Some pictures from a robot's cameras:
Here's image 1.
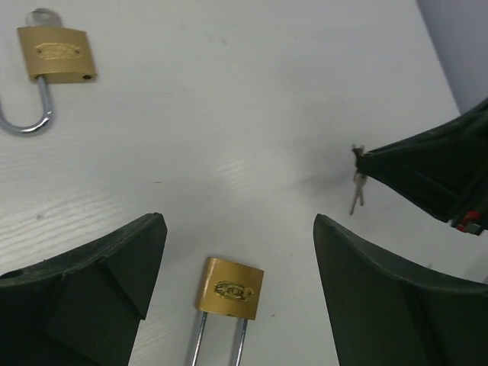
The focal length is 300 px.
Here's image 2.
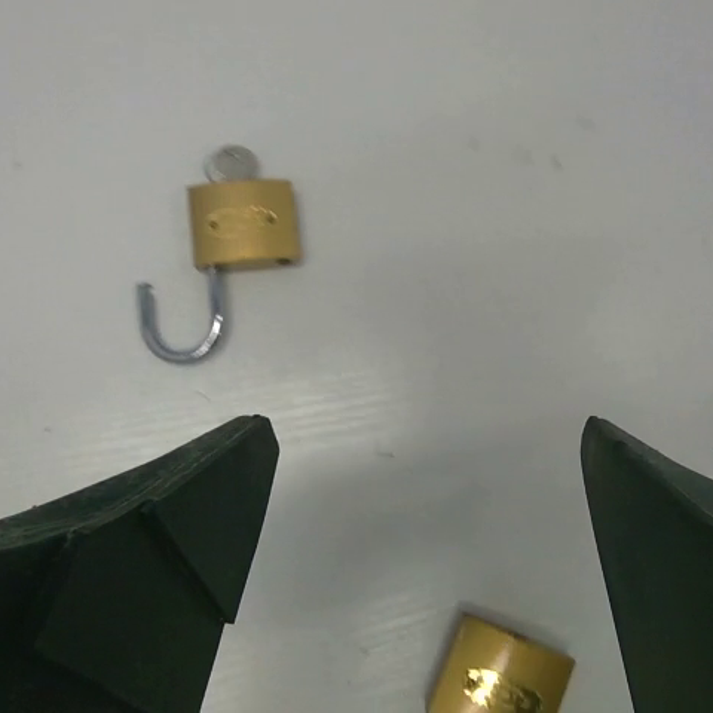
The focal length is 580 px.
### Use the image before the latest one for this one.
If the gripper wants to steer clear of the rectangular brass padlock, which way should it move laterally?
Right.

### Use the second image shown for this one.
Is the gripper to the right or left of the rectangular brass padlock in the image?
Left.

